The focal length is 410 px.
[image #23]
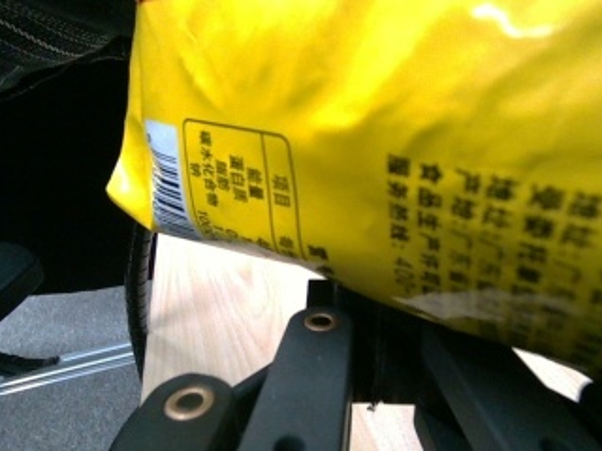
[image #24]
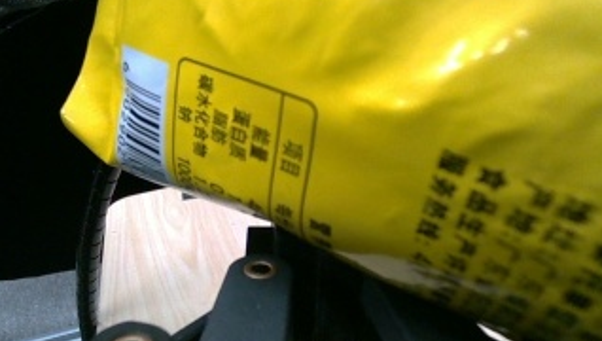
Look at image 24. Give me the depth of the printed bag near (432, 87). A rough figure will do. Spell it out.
Five centimetres
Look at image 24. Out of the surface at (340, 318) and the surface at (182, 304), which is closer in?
The surface at (340, 318)
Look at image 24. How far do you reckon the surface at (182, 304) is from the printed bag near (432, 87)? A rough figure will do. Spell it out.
Twenty-six centimetres
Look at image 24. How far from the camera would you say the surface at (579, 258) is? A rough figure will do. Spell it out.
Five centimetres
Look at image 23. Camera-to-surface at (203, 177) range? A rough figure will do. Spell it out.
Eight centimetres
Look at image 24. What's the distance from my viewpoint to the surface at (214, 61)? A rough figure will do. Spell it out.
Six centimetres
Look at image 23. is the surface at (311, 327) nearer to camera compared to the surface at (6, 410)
Yes
